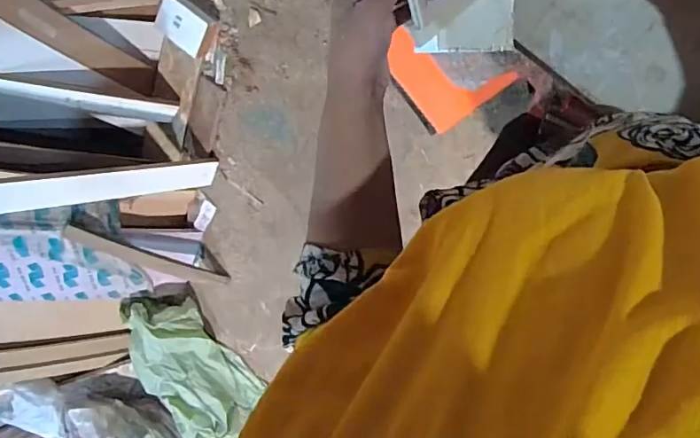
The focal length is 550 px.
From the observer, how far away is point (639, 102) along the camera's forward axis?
45.5cm

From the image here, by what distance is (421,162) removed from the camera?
4.451 ft

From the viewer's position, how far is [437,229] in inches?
12.18

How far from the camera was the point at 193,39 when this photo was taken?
1401 mm

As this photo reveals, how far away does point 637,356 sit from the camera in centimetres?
18.3

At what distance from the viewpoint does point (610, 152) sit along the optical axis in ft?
1.140

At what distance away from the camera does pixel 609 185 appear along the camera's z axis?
0.269 m

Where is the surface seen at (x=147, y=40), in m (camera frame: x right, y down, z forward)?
(-0.634, -0.469, 1.482)

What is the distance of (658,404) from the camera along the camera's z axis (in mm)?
166

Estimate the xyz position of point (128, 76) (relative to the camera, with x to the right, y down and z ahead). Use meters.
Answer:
(-0.714, -0.384, 1.559)

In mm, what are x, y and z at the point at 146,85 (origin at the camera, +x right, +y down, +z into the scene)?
(-652, -363, 1574)

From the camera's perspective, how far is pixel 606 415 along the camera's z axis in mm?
176
